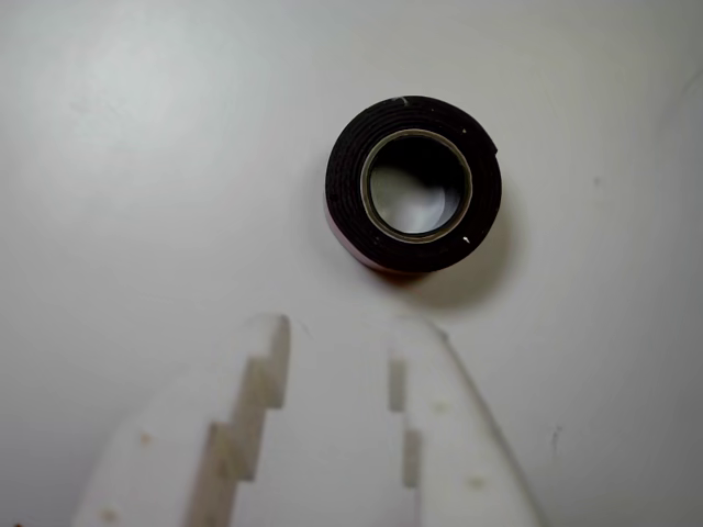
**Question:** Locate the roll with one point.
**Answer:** 346,193

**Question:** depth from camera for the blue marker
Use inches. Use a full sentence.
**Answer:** The camera can't see the blue marker from here.

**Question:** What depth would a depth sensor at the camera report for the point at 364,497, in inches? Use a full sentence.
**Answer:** The depth of the point at 364,497 is 7 inches.

